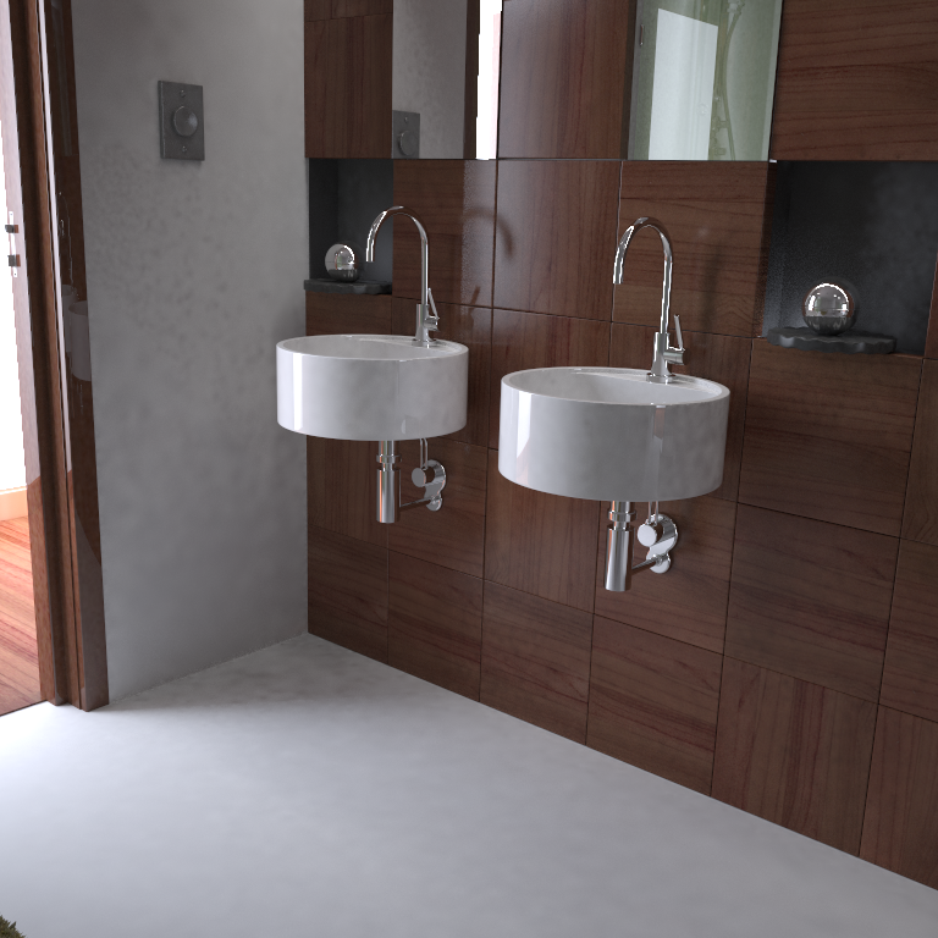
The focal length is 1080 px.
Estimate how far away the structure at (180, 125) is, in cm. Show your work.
Edge pixels: (180, 82), (182, 160)
Physical size ≈ 17.3 cm
Apparent size = √((182 - 180)² + (160 - 82)²) = 78 px
Distance from the camera = focal length · physical size / apparent size = 1080 · 17.3 / 78 = 239.5 cm
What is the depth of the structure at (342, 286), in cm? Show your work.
Edge pixels: (303, 284), (391, 289)
Physical size ≈ 21.8 cm
Apparent size = √((391 - 303)² + (289 - 284)²) = 88 px
Distance from the camera = focal length · physical size / apparent size = 1080 · 21.8 / 88 = 267.5 cm
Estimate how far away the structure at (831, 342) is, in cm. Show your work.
Edge pixels: (766, 336), (895, 346)
Physical size ≈ 23.1 cm
Apparent size = √((895 - 766)² + (346 - 336)²) = 129 px
Distance from the camera = focal length · physical size / apparent size = 1080 · 23.1 / 129 = 193.4 cm
